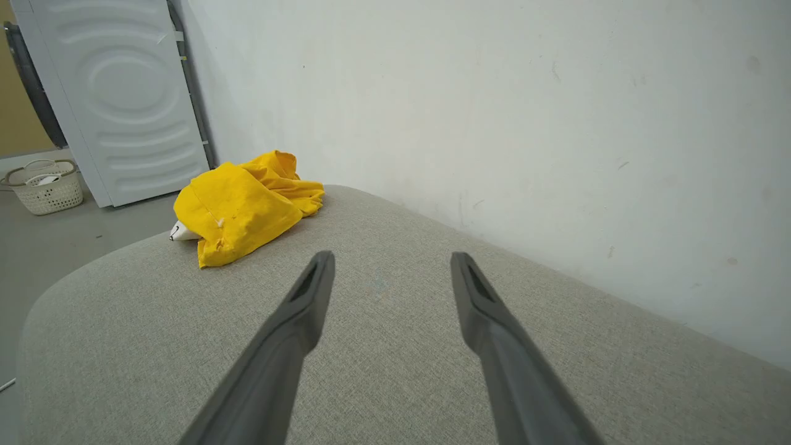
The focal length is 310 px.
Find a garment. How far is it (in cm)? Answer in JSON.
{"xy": [241, 206], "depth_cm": 38.4}
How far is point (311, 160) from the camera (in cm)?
95.1
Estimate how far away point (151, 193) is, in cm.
145.5
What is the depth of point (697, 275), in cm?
37.8
